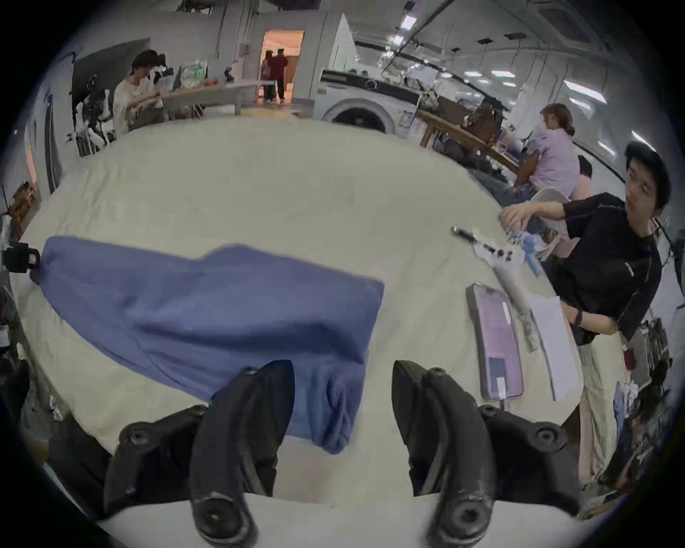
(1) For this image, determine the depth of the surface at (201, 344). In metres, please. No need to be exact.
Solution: 0.14 m
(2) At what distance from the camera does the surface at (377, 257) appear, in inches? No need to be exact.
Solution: 10 in
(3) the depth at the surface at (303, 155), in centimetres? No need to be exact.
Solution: 41 cm
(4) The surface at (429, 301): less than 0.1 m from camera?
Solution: no
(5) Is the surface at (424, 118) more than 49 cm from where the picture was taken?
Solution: yes
